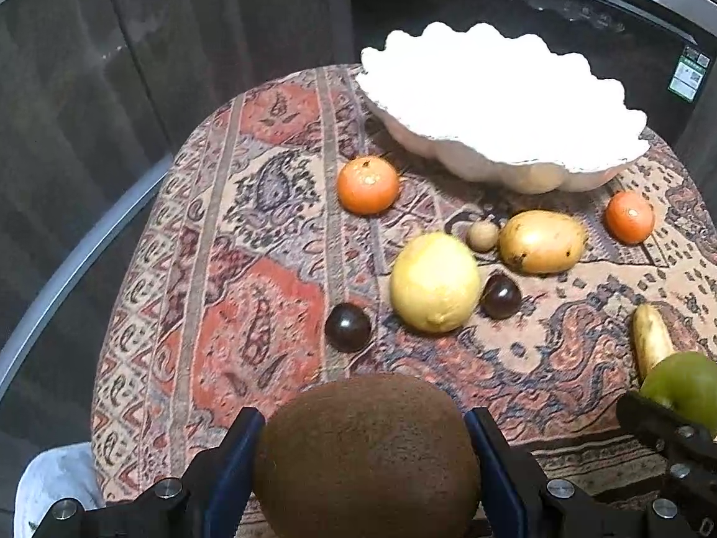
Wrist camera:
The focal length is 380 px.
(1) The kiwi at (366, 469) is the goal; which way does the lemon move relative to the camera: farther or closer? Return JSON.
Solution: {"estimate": "closer"}
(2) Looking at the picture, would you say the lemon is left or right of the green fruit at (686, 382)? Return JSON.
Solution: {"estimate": "left"}
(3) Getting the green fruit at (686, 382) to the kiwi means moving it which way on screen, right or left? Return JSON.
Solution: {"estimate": "left"}
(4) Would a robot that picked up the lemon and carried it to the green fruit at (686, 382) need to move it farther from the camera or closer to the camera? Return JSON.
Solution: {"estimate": "closer"}
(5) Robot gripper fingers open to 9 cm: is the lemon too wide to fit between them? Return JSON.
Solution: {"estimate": false}
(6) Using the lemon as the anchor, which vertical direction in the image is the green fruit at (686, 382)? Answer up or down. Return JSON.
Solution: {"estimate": "down"}
